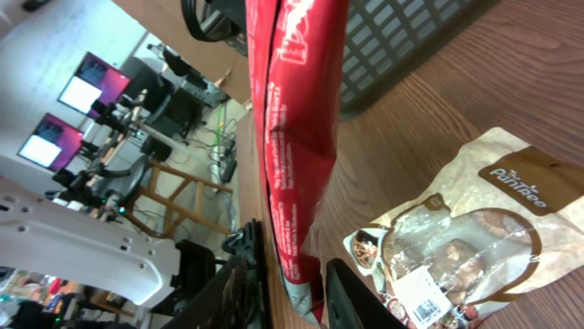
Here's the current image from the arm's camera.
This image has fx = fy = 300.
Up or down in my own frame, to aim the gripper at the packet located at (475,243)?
Down.
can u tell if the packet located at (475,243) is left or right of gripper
right
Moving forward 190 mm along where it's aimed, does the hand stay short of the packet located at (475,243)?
Nope.
